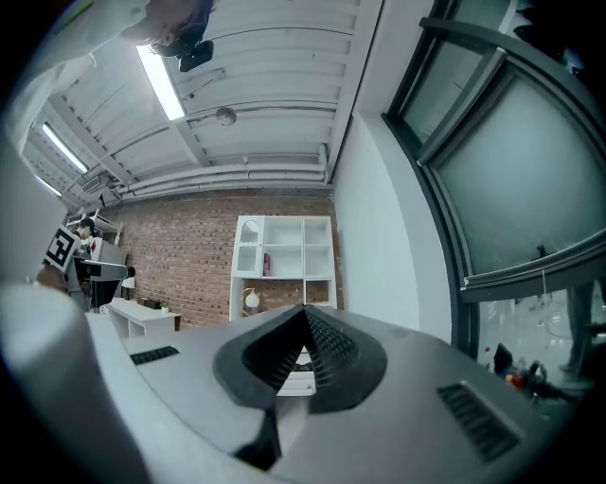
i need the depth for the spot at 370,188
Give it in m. ~0.97 metres.
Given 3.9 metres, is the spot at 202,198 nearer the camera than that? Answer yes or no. Yes.
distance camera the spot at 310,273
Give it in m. ~1.57 metres.
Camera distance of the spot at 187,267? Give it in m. ~1.54 metres.
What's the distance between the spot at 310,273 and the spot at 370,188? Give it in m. ~1.07 metres.
